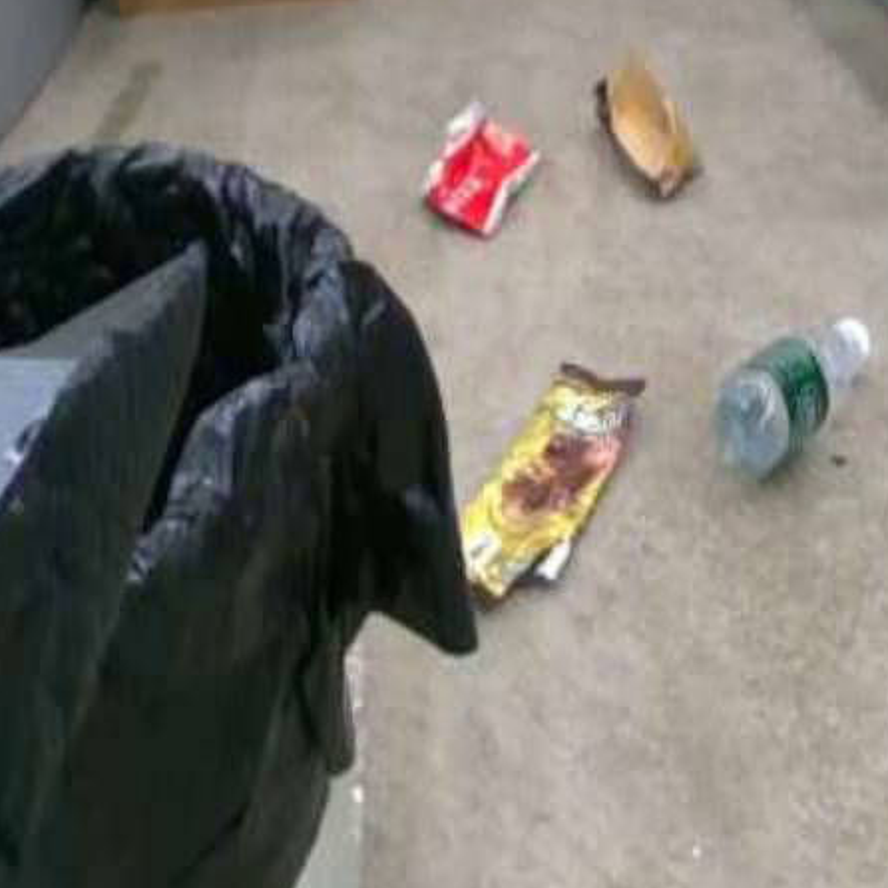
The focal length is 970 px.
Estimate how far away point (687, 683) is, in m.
0.577
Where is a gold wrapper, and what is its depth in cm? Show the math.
Position in the image: (548, 478)
Endpoints: (502, 458), (593, 511)
Size in pixels = sqrt((593 - 502)^2 + (511 - 458)^2) = 105 px
Actual size: about 7.4 cm
Distance = focal length * actual size / size in pixels = 970 * 7.4 / 105 = 68.4 cm
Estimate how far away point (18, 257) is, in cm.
44.5
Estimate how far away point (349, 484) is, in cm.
35.4
